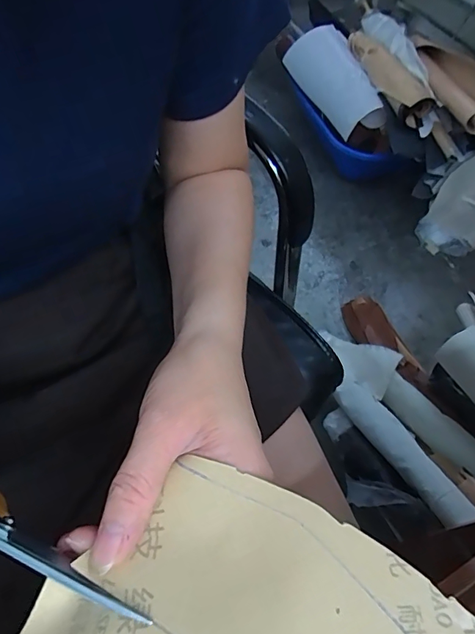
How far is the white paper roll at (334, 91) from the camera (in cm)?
125.8
